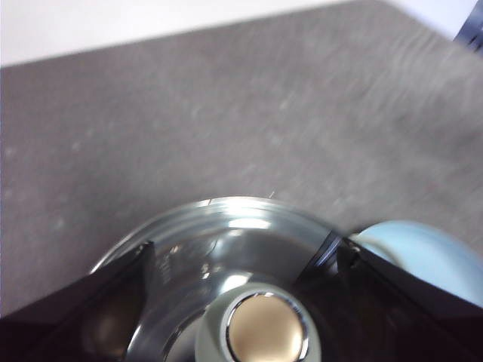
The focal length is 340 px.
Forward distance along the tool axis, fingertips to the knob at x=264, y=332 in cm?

1.8 cm

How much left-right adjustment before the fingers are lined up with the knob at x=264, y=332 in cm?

0.9 cm right

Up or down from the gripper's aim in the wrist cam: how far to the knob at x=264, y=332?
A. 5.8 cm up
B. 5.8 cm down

B

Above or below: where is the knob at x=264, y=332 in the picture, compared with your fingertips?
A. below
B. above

A

